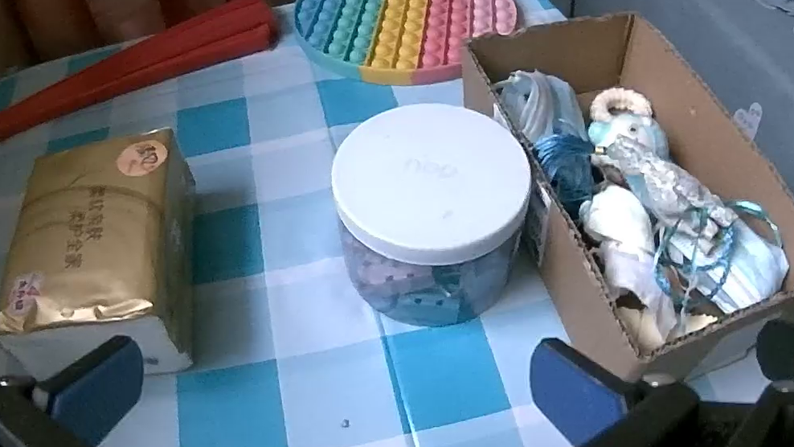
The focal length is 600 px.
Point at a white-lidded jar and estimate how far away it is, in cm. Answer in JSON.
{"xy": [430, 185], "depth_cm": 27.7}
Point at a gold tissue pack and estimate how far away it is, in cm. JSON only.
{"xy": [100, 254], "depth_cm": 28.0}
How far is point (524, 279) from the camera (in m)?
0.32
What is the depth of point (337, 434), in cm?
26.9
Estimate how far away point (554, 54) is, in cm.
37.0
